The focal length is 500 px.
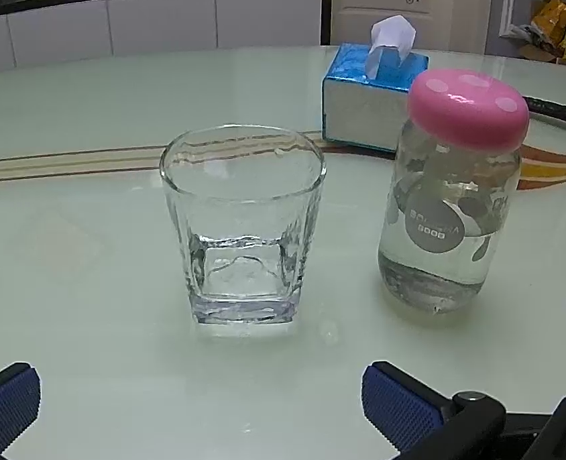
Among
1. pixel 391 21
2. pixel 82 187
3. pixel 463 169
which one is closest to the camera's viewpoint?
pixel 463 169

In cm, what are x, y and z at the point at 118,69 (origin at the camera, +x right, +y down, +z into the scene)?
(-22.1, -22.4, 64.2)

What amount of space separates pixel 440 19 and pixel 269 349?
2.55m

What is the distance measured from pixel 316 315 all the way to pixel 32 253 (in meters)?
0.20

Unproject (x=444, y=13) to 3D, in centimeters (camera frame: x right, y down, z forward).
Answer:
(87.7, -112.2, 236.8)

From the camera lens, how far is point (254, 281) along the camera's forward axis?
268mm

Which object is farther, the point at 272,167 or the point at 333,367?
the point at 272,167

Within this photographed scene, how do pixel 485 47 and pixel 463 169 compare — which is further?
pixel 485 47

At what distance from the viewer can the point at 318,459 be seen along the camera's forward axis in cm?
22.2

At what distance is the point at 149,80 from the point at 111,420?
0.47m

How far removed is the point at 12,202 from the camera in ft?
1.23

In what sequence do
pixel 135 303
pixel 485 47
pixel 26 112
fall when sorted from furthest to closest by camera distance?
pixel 485 47
pixel 26 112
pixel 135 303

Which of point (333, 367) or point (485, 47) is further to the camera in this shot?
point (485, 47)

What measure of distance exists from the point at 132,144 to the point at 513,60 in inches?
26.95

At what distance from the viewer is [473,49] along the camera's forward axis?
7.644 feet

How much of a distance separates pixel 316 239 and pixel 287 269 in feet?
0.30

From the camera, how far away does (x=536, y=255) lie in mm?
358

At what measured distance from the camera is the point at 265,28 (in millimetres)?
1736

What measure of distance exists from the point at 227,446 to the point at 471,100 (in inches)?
8.04

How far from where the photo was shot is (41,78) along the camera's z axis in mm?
620

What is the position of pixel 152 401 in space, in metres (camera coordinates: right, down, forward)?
(-0.065, 0.088, 0.241)

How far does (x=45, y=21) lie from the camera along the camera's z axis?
156.7 centimetres

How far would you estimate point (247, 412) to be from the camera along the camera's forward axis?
242mm
